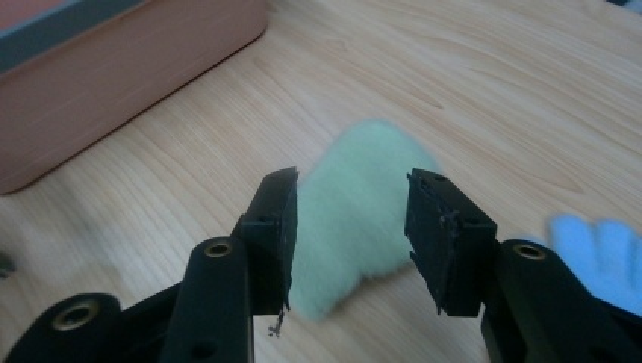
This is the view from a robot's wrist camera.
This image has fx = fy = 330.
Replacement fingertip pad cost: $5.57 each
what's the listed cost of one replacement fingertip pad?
$5.57 each
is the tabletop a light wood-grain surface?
Yes, it has a pale wood-grain finish.
Tell me if the surface at 573,109 is farther away than the surface at 77,288. Return a boolean.
True
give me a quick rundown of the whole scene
A black two-jaw gripper is over a wood-grain table with a pale green fuzzy fabric item between its jaws. A light blue item that looks like a glove is partly in view at the right, and a pinkish-brown bin with a grey rim sits at the upper left.
Is the mitten at pixel 356,227 nearer than 3.4 inches to the camera or not? Return a boolean.
False
Would you say the surface at 514,185 lies more than 3.8 inches from where the camera is? Return a boolean.
True
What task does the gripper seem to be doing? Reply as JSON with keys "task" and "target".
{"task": "reaching to grasp a soft item", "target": "pale green fuzzy fabric piece"}
Say whether the surface at 432,180 sits closer to the lens than the surface at 567,106 does. Return a boolean.
True
